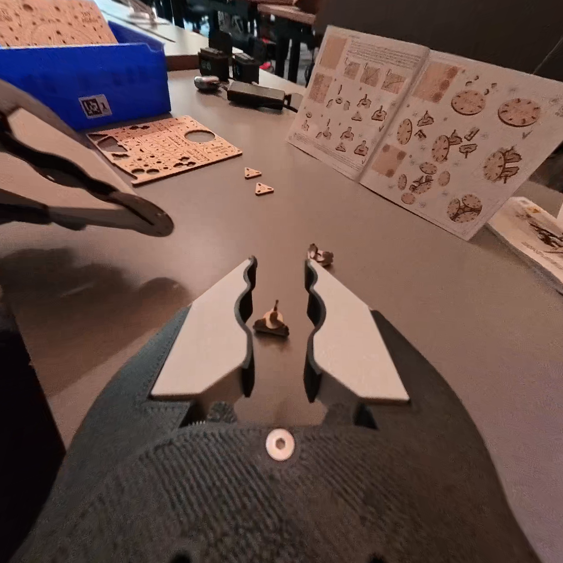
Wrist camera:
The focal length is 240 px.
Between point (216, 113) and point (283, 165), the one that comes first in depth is point (283, 165).
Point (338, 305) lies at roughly 3.8 inches from the camera.
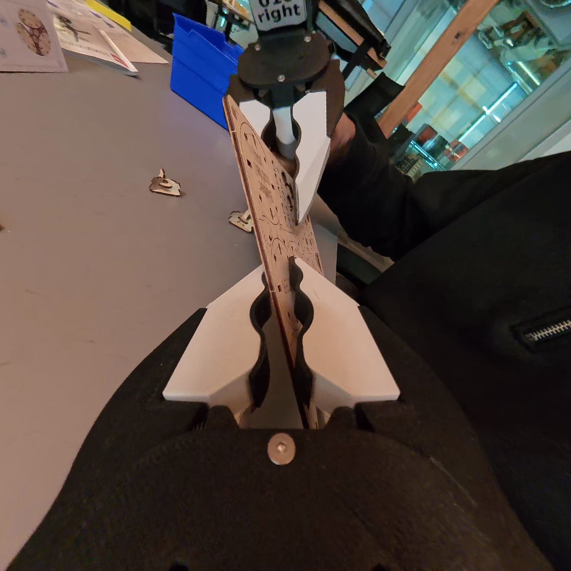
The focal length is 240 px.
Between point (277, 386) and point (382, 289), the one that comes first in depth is point (277, 386).
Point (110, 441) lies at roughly 2.2 inches from the camera.
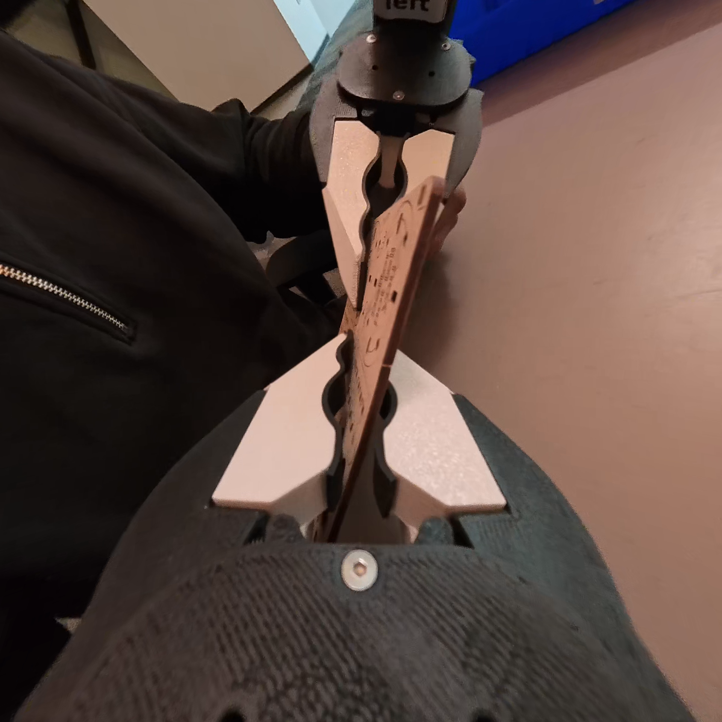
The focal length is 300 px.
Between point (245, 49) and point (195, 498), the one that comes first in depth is point (195, 498).
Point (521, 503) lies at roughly 2.5 inches from the camera.
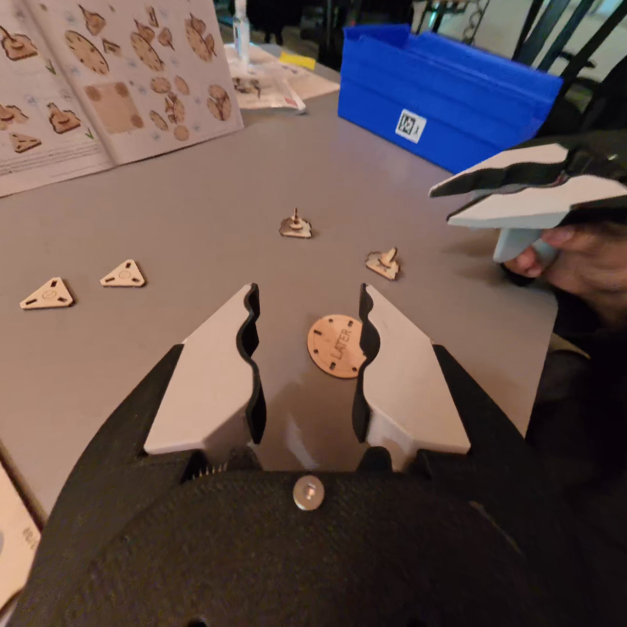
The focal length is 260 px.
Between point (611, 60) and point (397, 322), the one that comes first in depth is point (397, 322).
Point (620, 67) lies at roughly 52.0 inches from the camera.
